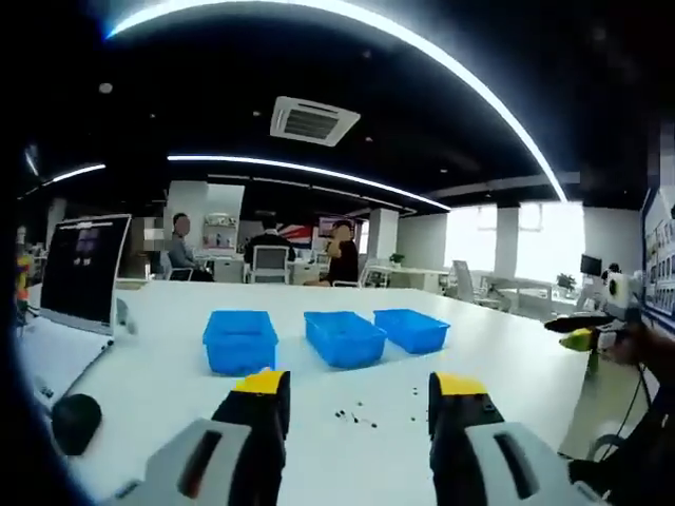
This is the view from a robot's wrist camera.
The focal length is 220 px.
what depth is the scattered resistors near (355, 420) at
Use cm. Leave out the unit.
22.2

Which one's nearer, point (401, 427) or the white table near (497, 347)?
point (401, 427)

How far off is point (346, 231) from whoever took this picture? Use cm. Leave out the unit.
233.4

